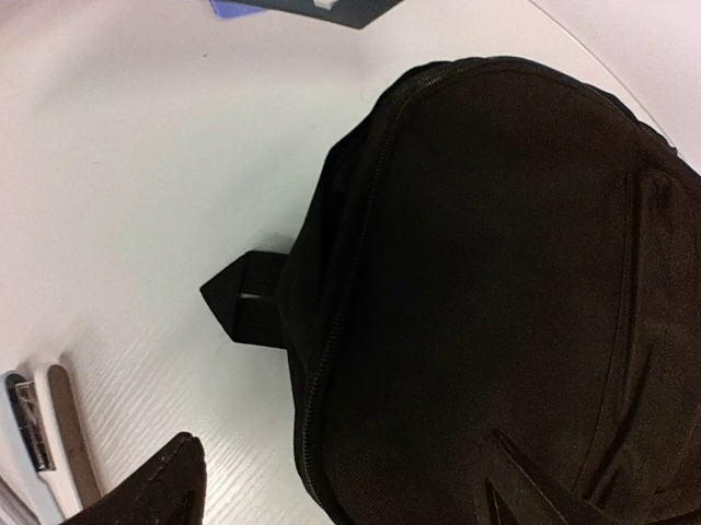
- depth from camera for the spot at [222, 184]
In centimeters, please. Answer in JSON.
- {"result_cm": 23.3}
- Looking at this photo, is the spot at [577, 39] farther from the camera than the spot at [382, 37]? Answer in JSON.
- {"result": true}
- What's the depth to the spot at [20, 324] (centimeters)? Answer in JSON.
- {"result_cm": 18.4}
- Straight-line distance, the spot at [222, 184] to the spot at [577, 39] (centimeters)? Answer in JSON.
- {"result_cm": 49.6}
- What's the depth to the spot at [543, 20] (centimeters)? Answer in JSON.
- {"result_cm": 36.2}
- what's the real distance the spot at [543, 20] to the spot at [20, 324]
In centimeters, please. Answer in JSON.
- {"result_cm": 60.9}
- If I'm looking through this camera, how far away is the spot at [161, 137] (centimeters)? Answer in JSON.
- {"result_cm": 23.3}
